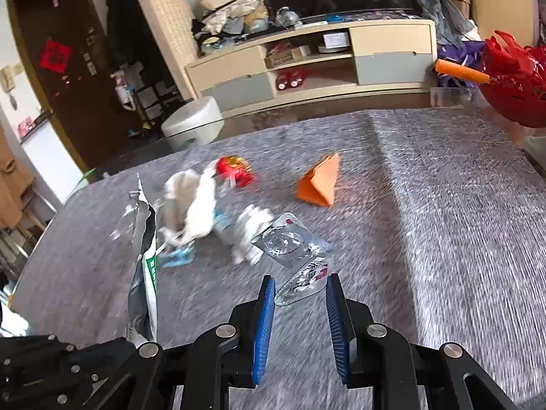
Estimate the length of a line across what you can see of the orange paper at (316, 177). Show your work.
True size: about 3.2 cm
Edge pixels: (304, 176), (336, 180)
Size in pixels = sqrt((336 - 304)^2 + (180 - 176)^2) = 32 px
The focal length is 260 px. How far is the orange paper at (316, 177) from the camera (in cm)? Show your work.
Distance = focal length * true size / size in pixels = 260 * 3.2 / 32 = 26.0 cm
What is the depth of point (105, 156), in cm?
176.4
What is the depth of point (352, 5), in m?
1.199
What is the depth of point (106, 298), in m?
0.233
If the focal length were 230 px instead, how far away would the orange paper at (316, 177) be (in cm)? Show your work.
Distance = focal length * true size / size in pixels = 230 * 3.2 / 32 = 23.0 cm
